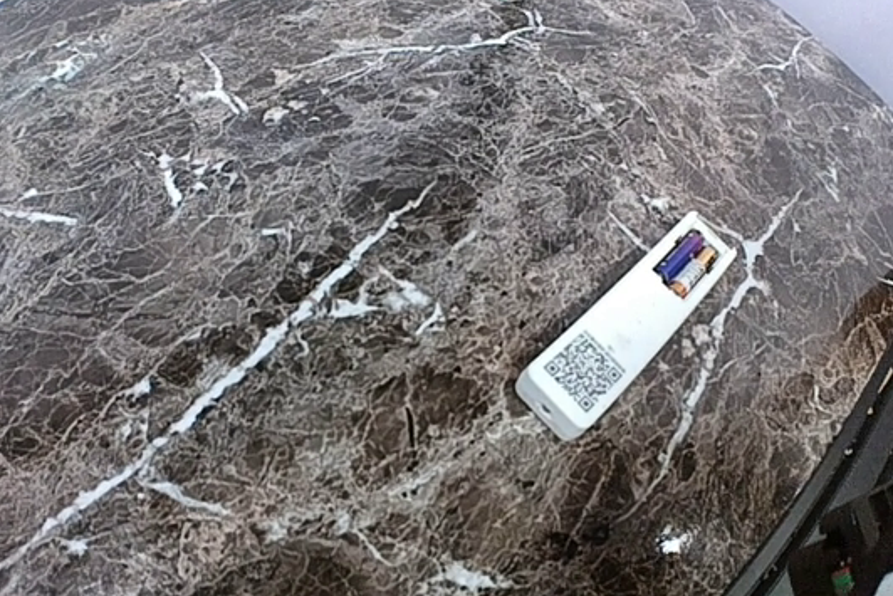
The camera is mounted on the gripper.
Operator: Estimate the camera's range to the black QR code. I need it in centimetres.
Robot: 22.6 centimetres
Operator: Looking at the picture, what's the actual width of the black QR code (centimetres)?
Robot: 2.5 centimetres
Operator: Can you tell how far the white strip near [276, 336] is from the camera (centimetres)?
Robot: 24.2 centimetres
Operator: For the log: distance between the black QR code near [586, 371] and the white strip near [276, 336] (centimetres)?
Robot: 13.0 centimetres
